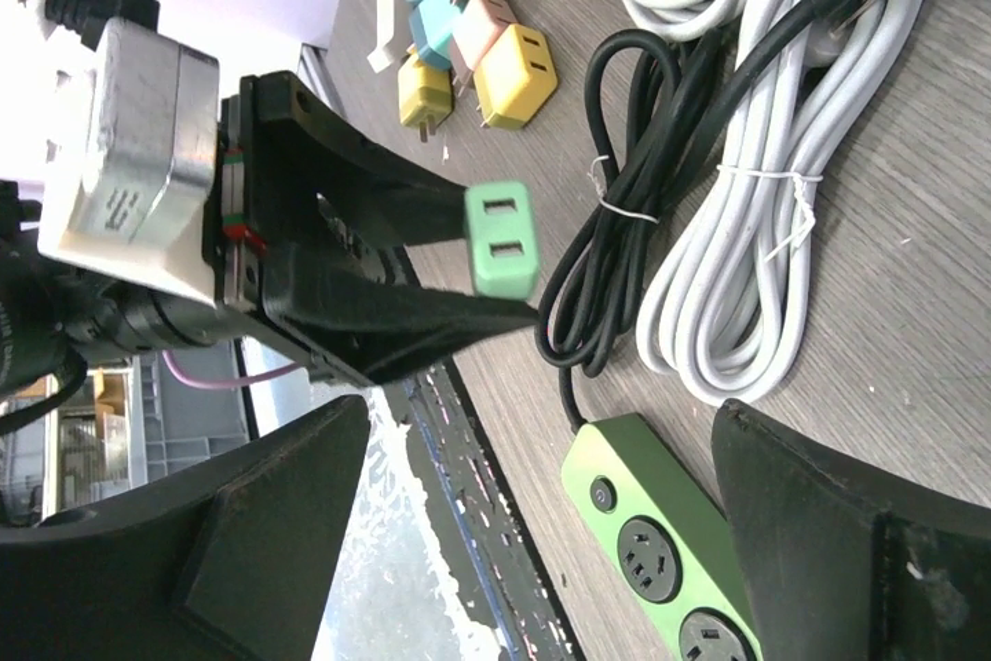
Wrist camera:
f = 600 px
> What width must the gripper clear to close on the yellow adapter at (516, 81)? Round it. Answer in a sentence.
The real-world width of the yellow adapter at (516, 81) is close to 6 centimetres.
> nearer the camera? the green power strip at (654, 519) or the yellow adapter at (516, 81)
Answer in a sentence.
Comparing the green power strip at (654, 519) with the yellow adapter at (516, 81), the nearer to the camera is the green power strip.
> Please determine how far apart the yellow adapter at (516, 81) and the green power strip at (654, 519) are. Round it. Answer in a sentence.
The distance from the yellow adapter at (516, 81) to the green power strip at (654, 519) is 24 centimetres.
